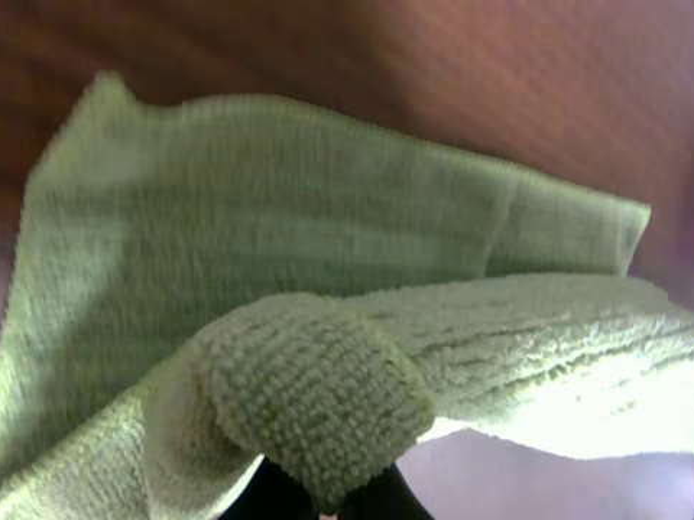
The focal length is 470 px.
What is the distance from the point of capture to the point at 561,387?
149 mm

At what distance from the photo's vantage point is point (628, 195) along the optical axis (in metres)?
0.266

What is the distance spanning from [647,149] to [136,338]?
27.3 centimetres

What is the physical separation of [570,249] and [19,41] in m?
0.239

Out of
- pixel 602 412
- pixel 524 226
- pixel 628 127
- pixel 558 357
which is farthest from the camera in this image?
pixel 628 127

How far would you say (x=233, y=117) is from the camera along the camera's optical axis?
119 mm

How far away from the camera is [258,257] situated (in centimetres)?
13.4

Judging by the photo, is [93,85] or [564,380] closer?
[93,85]

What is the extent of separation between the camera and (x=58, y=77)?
0.309ft

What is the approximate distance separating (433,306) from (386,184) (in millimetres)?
46

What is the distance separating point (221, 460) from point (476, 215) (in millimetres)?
135

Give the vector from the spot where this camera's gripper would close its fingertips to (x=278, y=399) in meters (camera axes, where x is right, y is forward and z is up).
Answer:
(-0.006, -0.017, 0.011)

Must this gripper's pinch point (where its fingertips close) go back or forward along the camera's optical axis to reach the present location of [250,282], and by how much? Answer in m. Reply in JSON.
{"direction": "forward", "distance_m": 0.039}

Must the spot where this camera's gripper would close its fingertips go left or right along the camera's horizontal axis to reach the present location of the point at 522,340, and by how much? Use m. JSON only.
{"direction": "right", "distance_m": 0.056}

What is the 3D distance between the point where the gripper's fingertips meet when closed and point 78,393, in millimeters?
62

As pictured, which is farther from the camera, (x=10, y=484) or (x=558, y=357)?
(x=558, y=357)

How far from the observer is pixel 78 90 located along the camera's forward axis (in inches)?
3.82

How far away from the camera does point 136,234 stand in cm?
11.0

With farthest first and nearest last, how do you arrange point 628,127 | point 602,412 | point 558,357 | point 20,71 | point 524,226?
point 628,127, point 524,226, point 602,412, point 558,357, point 20,71

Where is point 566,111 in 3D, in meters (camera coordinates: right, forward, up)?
(0.094, 0.206, 0.064)

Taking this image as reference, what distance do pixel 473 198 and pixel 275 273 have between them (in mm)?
89

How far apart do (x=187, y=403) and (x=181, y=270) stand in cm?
4.2

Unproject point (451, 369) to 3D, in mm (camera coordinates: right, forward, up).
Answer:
(27, 123, -28)

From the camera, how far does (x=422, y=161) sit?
0.163 m

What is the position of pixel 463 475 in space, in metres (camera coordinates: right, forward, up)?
(0.063, 0.256, -0.117)

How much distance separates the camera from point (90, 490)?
0.363 feet

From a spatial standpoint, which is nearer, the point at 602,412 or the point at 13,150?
the point at 13,150
